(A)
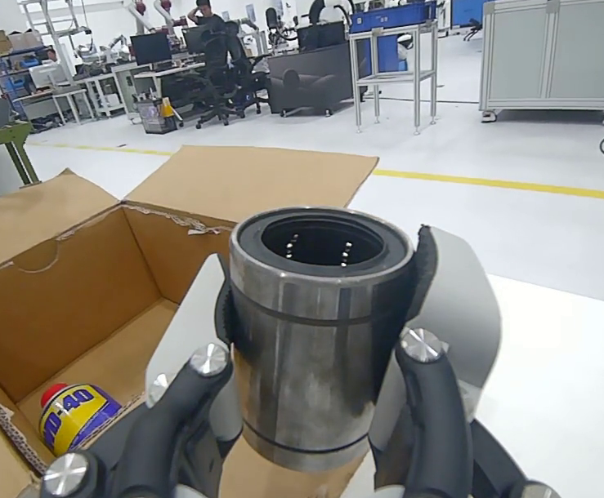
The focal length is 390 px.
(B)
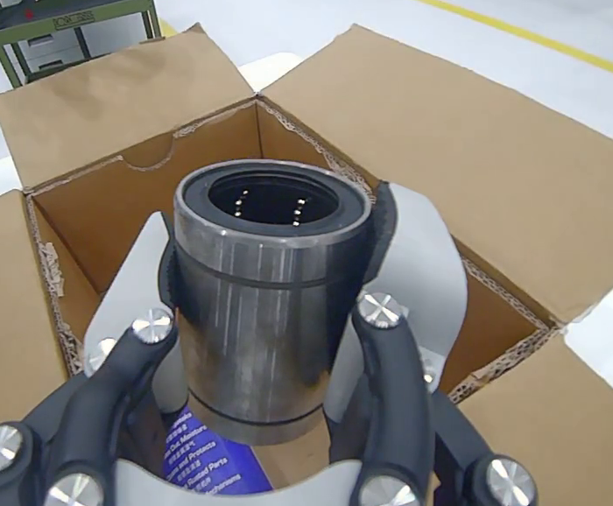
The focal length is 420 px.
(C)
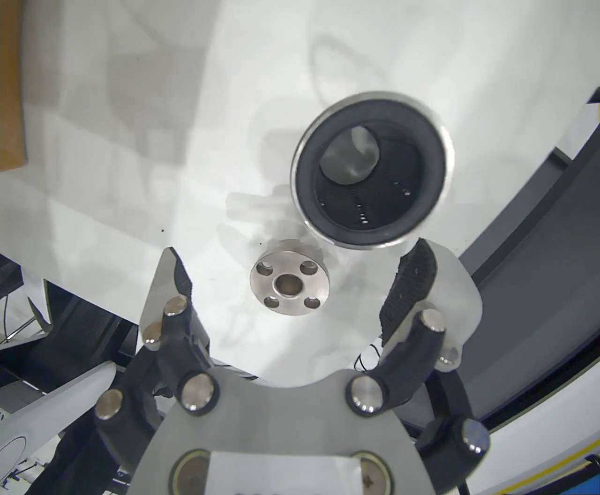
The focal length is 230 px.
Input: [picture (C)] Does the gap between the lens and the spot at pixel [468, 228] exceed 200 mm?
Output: Nope.
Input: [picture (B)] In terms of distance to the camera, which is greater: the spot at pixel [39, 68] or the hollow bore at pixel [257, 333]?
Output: The spot at pixel [39, 68].
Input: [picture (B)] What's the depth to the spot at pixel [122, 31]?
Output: 1619 mm.
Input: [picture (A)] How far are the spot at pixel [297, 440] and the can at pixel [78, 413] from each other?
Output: 298 mm.
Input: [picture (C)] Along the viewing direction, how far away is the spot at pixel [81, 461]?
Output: 862 mm.
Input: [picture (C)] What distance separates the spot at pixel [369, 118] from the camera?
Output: 66 mm.
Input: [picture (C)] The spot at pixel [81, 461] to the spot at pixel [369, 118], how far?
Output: 1596 mm.
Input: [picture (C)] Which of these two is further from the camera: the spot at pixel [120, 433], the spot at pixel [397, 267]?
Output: The spot at pixel [397, 267].
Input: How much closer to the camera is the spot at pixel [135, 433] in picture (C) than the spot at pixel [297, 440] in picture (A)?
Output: 51 mm.
